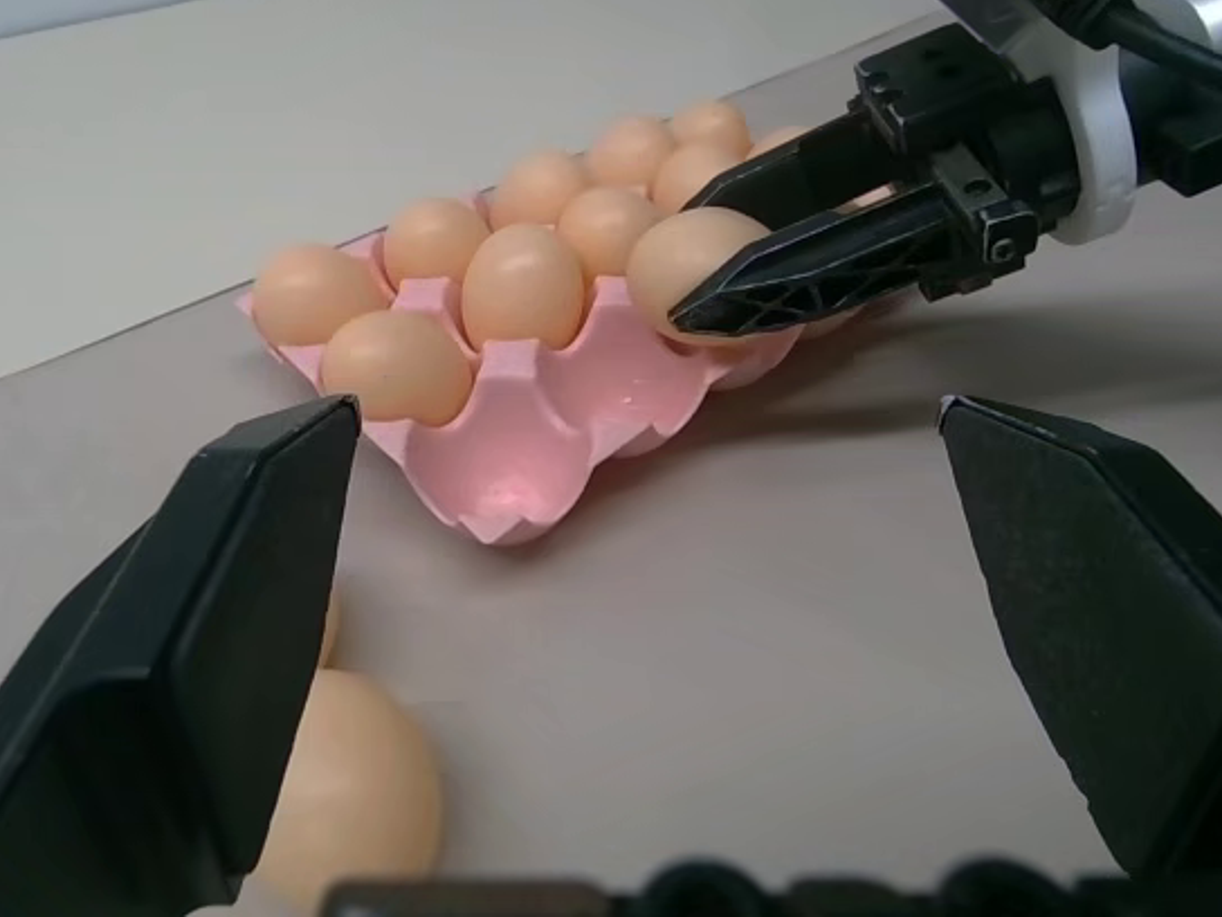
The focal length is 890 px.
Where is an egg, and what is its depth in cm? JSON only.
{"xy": [524, 288], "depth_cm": 26.8}
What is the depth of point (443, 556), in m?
0.24
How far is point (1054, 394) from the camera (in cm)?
28.7
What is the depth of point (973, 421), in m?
0.10
